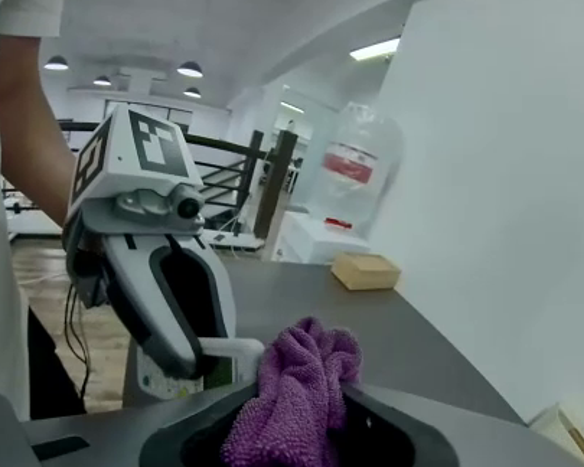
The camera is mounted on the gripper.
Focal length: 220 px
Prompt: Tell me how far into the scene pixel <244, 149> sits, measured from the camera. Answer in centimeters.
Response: That's 201.0 centimeters.

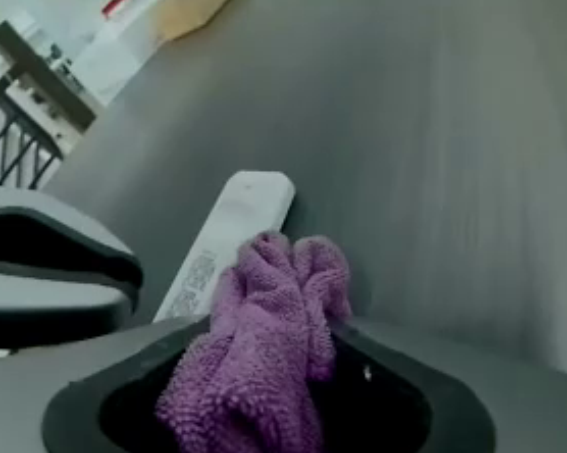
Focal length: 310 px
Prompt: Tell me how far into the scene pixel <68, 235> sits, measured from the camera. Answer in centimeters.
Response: That's 14.0 centimeters.

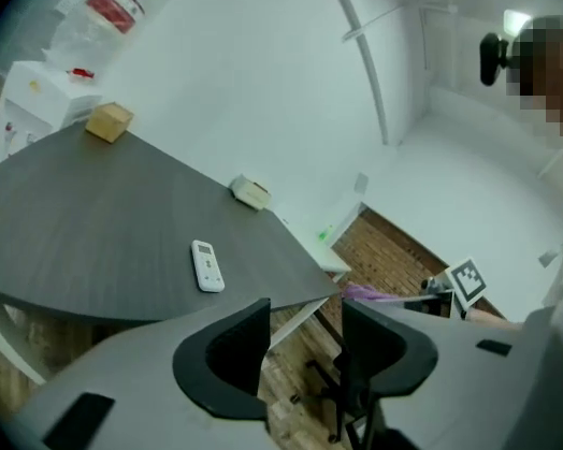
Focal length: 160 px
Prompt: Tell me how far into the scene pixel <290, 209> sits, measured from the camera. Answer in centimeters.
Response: That's 139.9 centimeters.

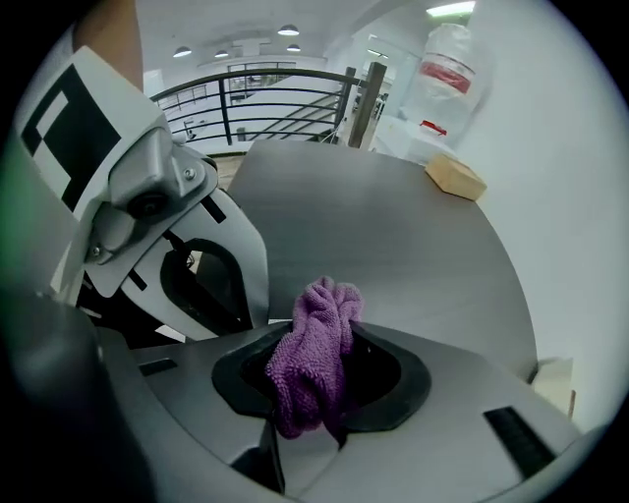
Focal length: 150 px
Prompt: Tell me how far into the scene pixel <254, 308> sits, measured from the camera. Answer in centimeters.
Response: That's 9.1 centimeters.

